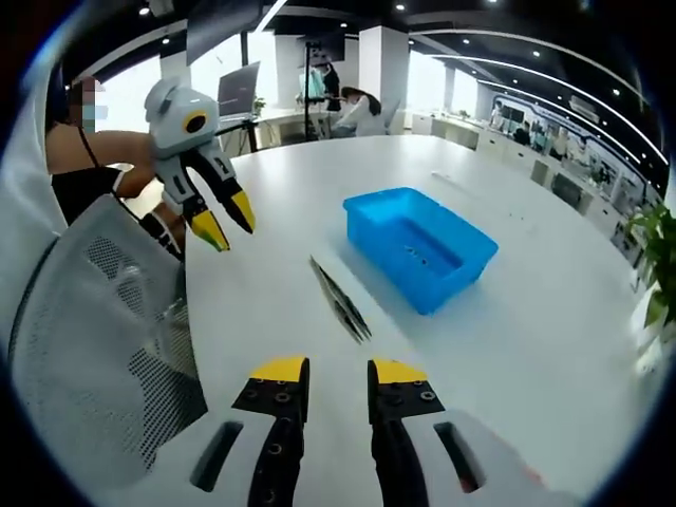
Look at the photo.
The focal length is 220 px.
Query: Please tell me whether the spot at pixel (483, 106) or the spot at pixel (319, 362) is farther from the camera. Tell me briefly.
Result: The spot at pixel (483, 106), I'd say.
Query: Is the spot at pixel (233, 304) in excess of 10 cm from the lens? (yes/no)
Result: Yes.
Query: Find the depth of the spot at pixel (184, 110). Tell me briefly.
Result: Around 13.9 cm.
Query: Work out how far the spot at pixel (430, 282) is from the camera's viewpoint. Tell me briefly.
Result: Somewhere near 18.4 cm.
Query: Is the spot at pixel (442, 308) at a shallower depth than the spot at pixel (447, 379)? (yes/no)
Result: No.
Query: How far is the spot at pixel (483, 106) located from the spot at pixel (184, 110)? Tell me briefly.
Result: approx 667.4 cm
